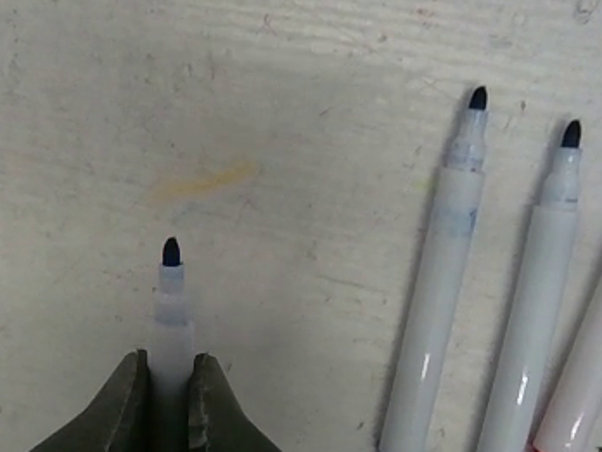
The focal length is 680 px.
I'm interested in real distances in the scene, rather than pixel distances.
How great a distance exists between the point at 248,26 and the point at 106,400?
84 millimetres

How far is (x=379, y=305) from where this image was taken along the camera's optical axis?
0.158 meters

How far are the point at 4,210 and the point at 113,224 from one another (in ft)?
0.087

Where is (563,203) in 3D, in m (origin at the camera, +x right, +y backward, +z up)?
(0.053, -0.148, 0.004)

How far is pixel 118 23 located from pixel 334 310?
80mm

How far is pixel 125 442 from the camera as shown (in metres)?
0.095

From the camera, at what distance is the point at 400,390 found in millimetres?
156

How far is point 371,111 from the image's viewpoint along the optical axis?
0.151 meters

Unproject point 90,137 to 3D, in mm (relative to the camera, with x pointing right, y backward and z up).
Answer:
(-47, -151, 20)

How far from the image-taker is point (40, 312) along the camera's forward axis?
6.21 inches

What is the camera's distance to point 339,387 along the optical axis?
16.1cm

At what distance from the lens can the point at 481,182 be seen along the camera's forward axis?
0.483ft

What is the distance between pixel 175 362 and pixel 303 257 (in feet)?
0.130

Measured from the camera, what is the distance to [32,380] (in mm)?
161

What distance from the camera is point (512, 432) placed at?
0.504 feet

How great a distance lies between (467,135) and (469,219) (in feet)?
0.056

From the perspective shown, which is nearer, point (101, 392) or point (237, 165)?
point (101, 392)

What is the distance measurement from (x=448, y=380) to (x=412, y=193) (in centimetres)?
4.4

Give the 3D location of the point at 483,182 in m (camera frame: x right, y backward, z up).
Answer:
(0.037, -0.148, 0.008)
